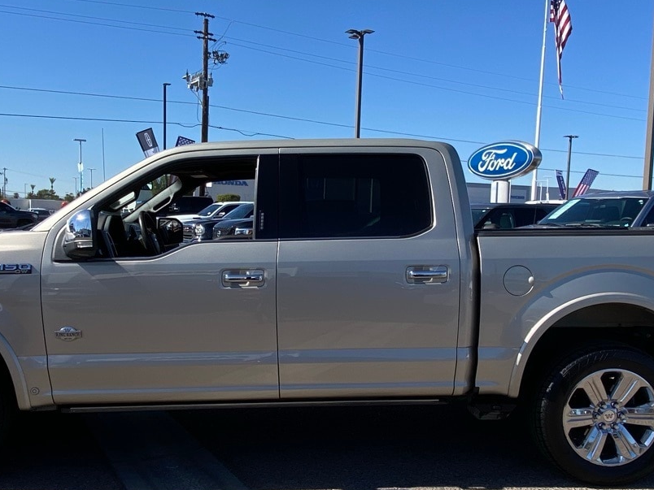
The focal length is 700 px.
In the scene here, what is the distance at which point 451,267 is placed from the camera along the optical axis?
4.00m

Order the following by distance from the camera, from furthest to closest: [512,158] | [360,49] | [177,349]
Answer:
[360,49], [512,158], [177,349]

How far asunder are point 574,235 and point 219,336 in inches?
84.8

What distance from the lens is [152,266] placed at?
3923 mm

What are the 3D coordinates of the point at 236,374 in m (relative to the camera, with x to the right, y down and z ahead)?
(-0.52, 0.74, 3.97)

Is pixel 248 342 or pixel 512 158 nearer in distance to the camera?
pixel 248 342

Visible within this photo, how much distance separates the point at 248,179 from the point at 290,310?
1.17 metres

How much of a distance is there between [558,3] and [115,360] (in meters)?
20.0

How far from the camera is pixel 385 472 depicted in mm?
4244

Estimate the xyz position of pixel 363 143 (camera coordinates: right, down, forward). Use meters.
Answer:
(0.22, -0.62, 4.31)

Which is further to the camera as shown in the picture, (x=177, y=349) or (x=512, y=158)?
(x=512, y=158)

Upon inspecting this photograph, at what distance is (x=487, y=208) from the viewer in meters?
15.9

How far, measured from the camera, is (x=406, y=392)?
410 cm

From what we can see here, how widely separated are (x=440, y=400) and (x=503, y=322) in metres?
0.60

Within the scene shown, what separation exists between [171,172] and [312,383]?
160 cm

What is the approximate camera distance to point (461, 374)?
13.5ft

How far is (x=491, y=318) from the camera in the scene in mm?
4057

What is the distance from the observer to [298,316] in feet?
13.0

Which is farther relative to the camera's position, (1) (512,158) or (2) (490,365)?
(1) (512,158)

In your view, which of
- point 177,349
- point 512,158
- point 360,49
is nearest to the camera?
point 177,349

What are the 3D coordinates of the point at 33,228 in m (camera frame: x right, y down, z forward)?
(-1.73, -0.10, 4.07)

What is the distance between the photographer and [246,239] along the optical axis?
4051 mm

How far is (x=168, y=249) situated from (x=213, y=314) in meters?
0.81
